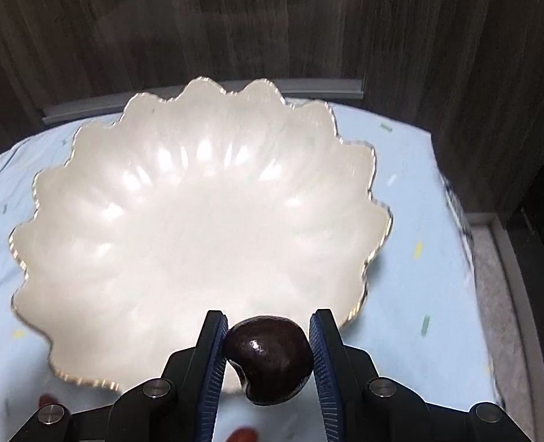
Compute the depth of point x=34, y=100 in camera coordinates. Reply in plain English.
54.0 centimeters from the camera.
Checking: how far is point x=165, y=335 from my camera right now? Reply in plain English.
24.8 centimeters from the camera.
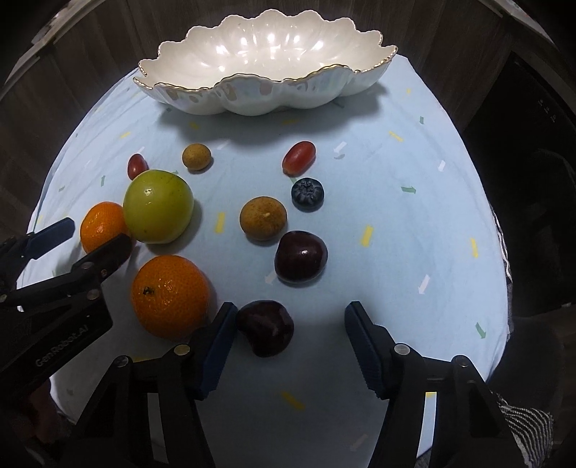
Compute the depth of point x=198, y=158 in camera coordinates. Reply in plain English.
15.0 centimeters from the camera.
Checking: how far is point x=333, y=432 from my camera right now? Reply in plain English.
9.6 centimeters from the camera.
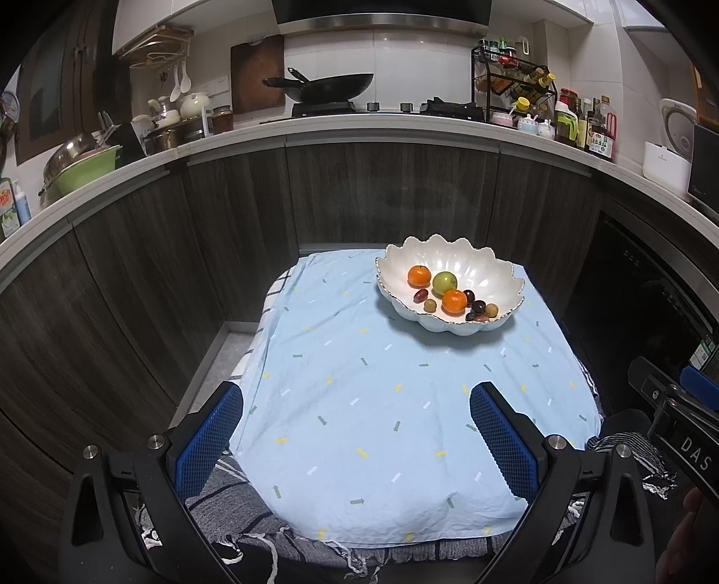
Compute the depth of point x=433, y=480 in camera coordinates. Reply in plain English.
26.2 centimeters from the camera.
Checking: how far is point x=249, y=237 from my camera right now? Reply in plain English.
84.9 centimeters from the camera.
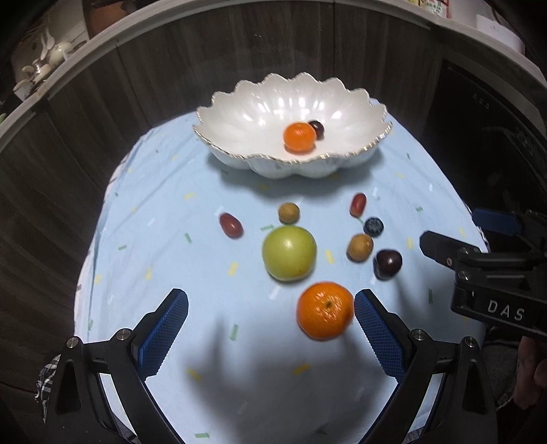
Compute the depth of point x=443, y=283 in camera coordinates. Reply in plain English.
16.4 centimeters from the camera.
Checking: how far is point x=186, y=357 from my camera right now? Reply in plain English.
15.8 centimeters from the camera.
